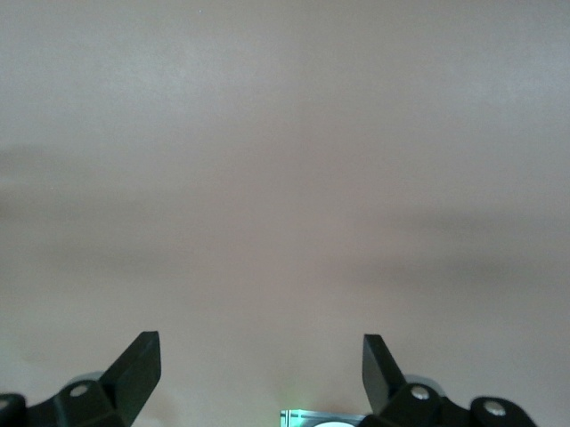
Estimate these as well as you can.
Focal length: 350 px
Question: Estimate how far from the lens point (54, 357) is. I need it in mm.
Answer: 662mm

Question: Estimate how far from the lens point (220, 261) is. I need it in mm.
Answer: 584mm

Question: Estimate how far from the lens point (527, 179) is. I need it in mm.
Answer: 511mm

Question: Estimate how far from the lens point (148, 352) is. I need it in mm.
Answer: 137mm

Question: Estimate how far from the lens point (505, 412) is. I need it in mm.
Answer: 93mm

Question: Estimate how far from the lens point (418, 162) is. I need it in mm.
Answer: 517mm

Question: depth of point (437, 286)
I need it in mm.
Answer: 565mm

